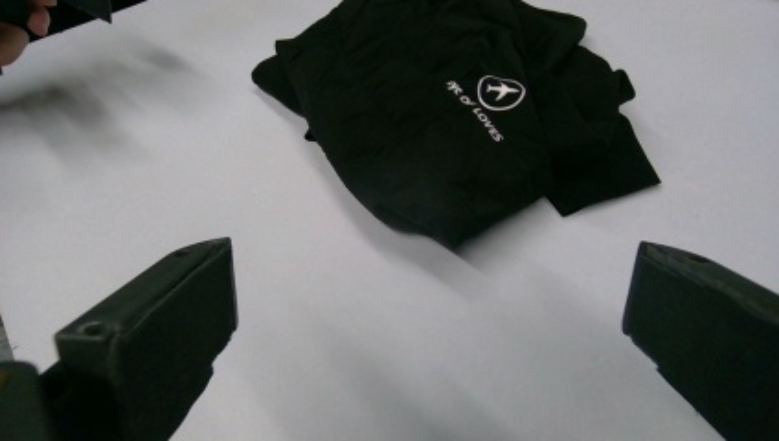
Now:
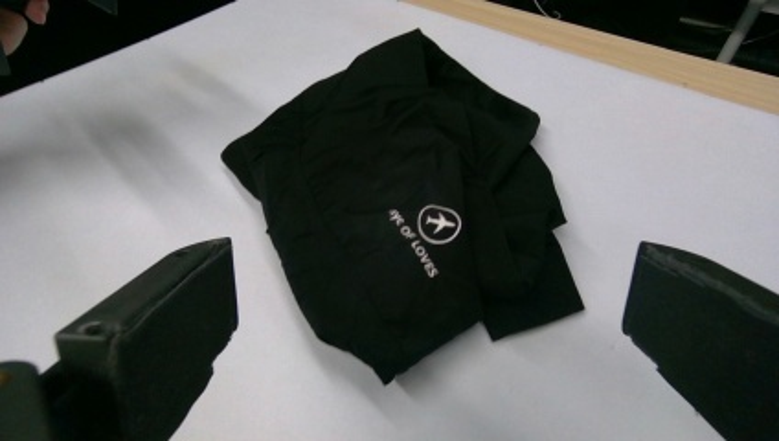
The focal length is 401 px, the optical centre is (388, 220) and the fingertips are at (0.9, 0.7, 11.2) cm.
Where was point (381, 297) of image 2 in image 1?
[444, 161]
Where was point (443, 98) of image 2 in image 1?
out of view
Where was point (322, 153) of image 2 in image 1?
[366, 42]
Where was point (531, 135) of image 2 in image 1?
[581, 33]
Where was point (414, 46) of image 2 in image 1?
out of view
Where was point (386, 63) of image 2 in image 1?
out of view
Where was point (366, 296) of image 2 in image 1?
[427, 162]
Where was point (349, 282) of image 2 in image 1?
[407, 152]
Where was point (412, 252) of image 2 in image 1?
[474, 118]
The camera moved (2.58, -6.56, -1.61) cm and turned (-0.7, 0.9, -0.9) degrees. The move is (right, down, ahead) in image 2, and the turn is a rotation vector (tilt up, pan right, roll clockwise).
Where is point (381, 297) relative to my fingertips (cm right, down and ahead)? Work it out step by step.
In image 1: (444, 161)
Lens distortion: small
With the camera's turn undone = (444, 161) rotated by (0.7, -0.9, 0.9) degrees = (439, 157)
Parallax in y = 157 - 297 = -140 px
Pixels from centre = 157 - 220 = -63 px
Depth = (focal length · move down - pixels from centre · move ahead) / parallax = (401 · (-6.56) - (-63) · (-1.61)) / (-140) = (-2630.56 - 101.43) / (-140) = -2731.99 / (-140) = 19.5 cm
Right of the camera = (x - centre x) · depth / focal length = (381 - 388) · 19.5 / 401 = -0.3 cm
Down from the camera = (y - centre y) · depth / focal length = (297 - 220) · 19.5 / 401 = 3.7 cm
From the fingertips = (right, down, depth) - fingertips = (-0.3, 3.7, 19.5) - (0.9, 0.7, 11.2) = (-1.2, 3.0, 8.3) cm
Is that point where the fingertips would close? no
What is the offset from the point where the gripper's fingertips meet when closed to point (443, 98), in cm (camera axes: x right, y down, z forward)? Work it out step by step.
In image 1: out of view, so can't triangulate
Estimated depth ≈ 27.6 cm
Right of the camera = (x - centre x) · depth / focal length = (443 - 388) · 27.6 / 401 = 3.8 cm
Down from the camera = (y - centre y) · depth / focal length = (98 - 220) · 27.6 / 401 = -8.4 cm
From the fingertips = (right, down, depth) - fingertips = (3.8, -8.4, 27.6) - (0.9, 0.7, 11.2) = (2.9, -9.1, 16.4) cm
Is that point where the fingertips would close? no
